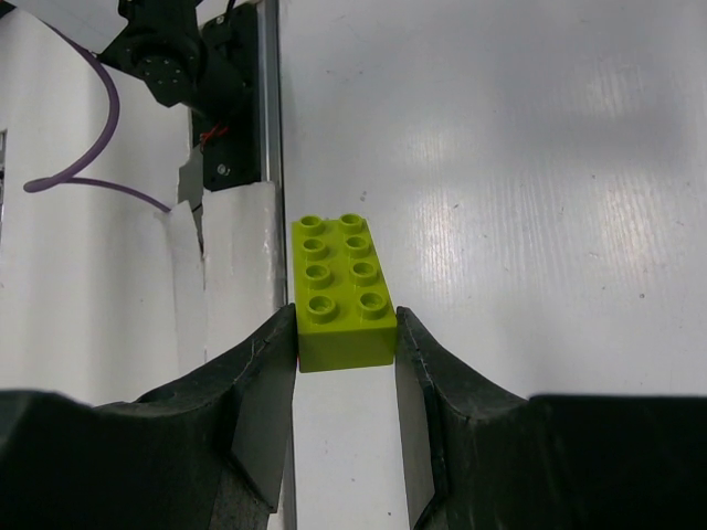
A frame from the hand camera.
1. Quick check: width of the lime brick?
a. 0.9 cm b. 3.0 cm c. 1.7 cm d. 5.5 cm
b
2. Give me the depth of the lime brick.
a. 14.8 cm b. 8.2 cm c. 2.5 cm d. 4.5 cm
a
